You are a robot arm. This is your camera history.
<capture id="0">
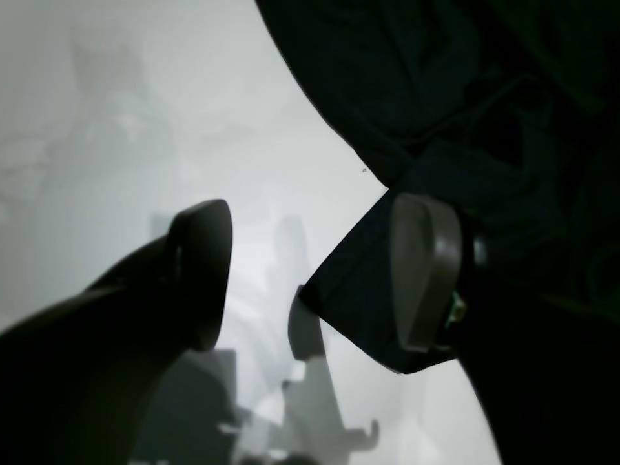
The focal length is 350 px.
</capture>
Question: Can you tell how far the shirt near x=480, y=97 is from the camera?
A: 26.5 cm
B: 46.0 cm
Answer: A

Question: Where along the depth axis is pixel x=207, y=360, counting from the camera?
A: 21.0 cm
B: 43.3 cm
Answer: A

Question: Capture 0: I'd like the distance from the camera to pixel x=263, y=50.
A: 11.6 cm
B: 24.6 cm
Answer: B

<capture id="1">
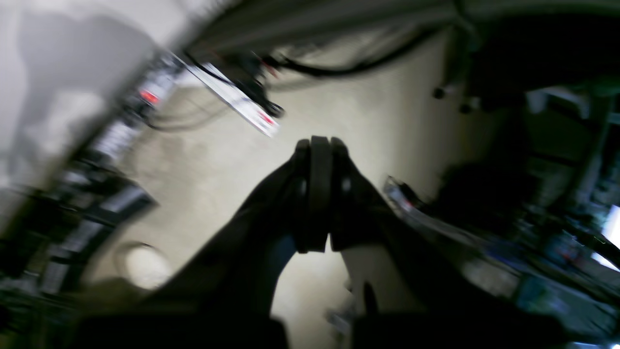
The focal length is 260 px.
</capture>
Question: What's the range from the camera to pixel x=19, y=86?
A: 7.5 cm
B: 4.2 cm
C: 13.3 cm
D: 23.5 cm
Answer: C

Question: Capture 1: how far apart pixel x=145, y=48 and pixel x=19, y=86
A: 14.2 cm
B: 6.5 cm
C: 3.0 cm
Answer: B

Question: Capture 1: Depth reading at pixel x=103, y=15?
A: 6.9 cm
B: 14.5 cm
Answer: B

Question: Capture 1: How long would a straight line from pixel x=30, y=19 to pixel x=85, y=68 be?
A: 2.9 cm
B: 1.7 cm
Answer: A

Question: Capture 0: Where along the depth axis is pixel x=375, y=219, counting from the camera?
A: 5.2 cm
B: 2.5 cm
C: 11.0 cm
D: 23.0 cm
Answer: D

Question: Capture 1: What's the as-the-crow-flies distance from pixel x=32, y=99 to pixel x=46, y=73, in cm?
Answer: 1.5 cm.

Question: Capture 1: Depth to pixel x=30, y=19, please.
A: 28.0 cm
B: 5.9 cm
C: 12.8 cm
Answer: C

